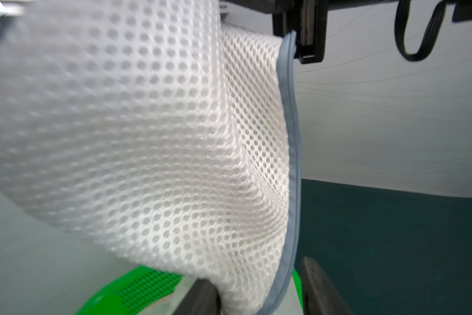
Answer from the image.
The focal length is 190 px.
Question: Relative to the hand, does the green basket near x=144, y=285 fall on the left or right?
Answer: I'd say left.

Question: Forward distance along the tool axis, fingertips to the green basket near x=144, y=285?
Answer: 0.176 metres ahead.

